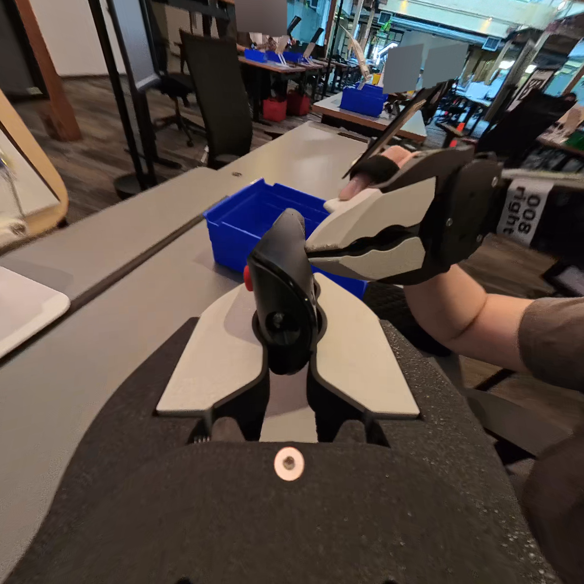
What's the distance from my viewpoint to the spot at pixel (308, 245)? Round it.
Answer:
Approx. 15 cm
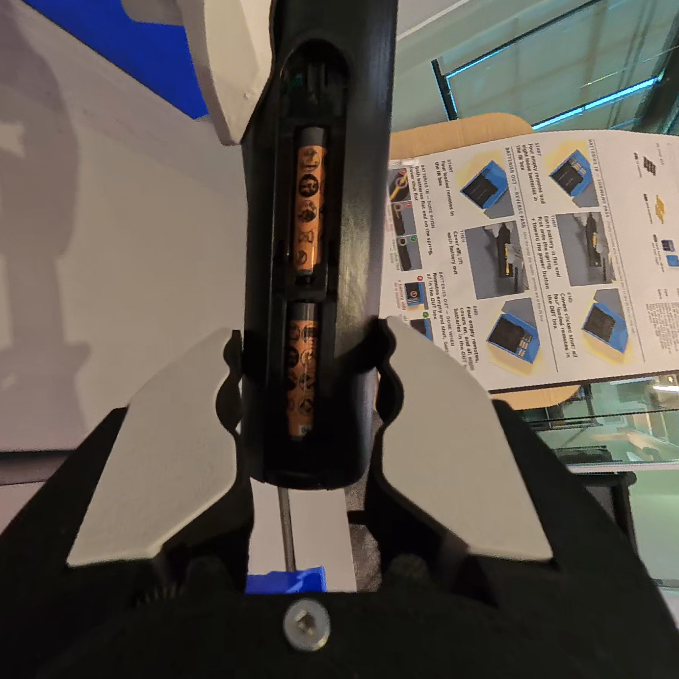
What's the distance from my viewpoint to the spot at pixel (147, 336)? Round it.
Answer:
Approx. 34 cm
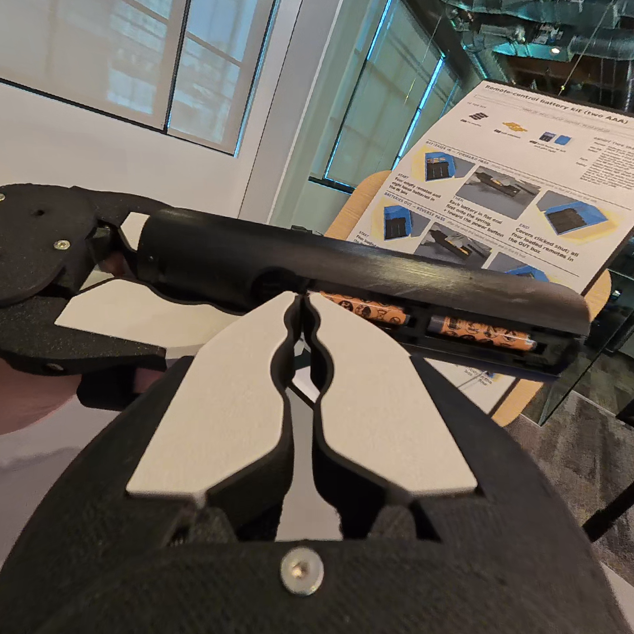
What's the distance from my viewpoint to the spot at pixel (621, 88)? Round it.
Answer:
Approx. 403 cm
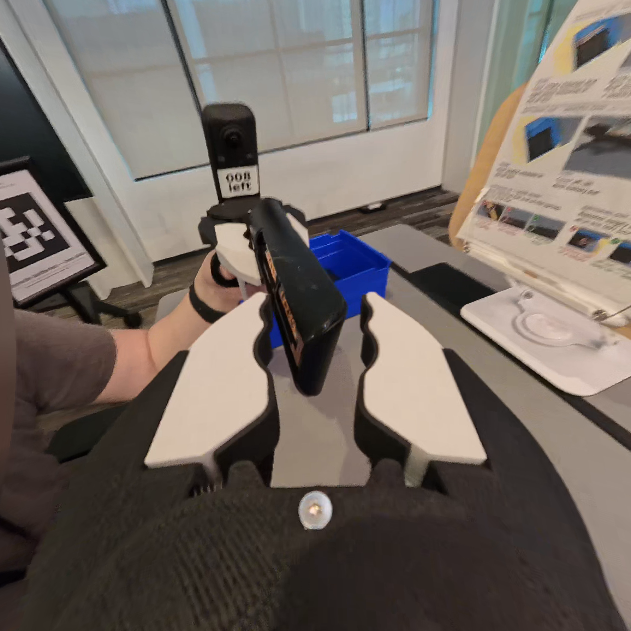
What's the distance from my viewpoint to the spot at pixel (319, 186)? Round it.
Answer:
Approx. 293 cm
